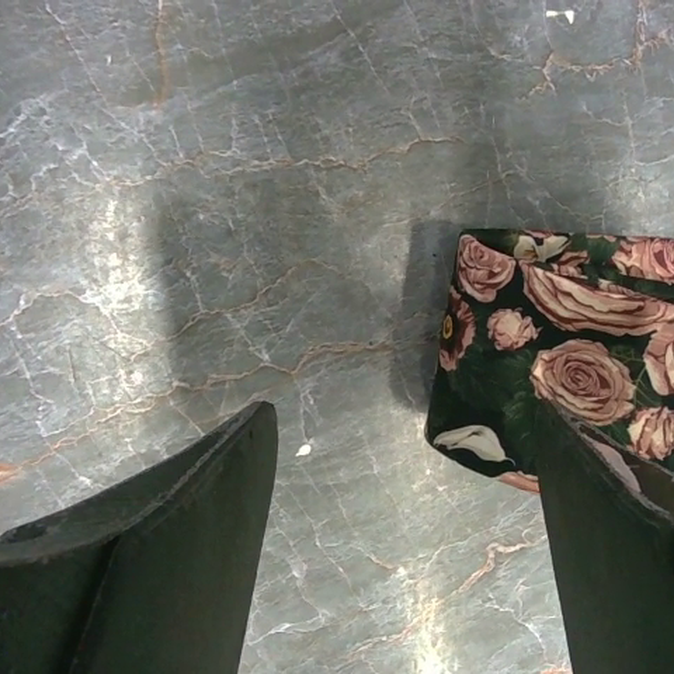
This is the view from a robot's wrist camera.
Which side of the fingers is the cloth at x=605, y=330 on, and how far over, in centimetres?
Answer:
For the cloth at x=605, y=330: 4.9 centimetres right.
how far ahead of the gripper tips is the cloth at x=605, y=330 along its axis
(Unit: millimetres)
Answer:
Looks like 13 millimetres.
